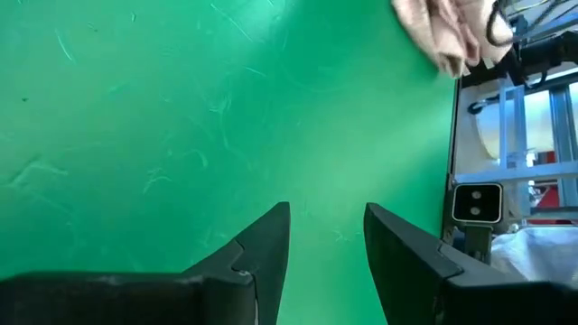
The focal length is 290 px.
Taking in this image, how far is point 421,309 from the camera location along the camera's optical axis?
0.210ft

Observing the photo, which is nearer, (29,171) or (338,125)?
(29,171)

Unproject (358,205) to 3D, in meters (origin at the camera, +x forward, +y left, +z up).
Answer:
(0.226, -0.052, -0.031)

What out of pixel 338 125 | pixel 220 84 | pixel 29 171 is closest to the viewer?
pixel 29 171

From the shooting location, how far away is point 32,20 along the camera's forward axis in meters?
0.11

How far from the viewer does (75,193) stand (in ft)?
0.37

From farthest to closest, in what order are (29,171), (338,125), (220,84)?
1. (338,125)
2. (220,84)
3. (29,171)

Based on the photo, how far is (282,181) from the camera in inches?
7.09

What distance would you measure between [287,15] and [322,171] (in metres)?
0.11

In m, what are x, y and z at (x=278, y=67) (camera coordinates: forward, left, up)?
(0.190, 0.008, 0.064)

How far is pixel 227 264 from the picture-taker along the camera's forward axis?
6.1 cm

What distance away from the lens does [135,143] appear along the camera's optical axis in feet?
0.42

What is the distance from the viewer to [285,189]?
0.593 ft

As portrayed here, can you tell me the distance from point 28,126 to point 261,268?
0.10m

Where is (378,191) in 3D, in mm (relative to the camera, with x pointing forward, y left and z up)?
(246, -74, -22)

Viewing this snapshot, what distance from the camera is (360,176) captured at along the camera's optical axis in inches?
9.10

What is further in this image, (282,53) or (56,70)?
(282,53)

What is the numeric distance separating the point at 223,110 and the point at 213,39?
40mm

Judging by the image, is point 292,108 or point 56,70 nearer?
point 56,70

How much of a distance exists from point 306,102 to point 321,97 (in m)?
0.02

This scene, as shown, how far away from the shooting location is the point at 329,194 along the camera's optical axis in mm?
204

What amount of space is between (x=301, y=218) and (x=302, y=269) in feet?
0.10

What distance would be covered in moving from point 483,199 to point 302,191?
218 millimetres
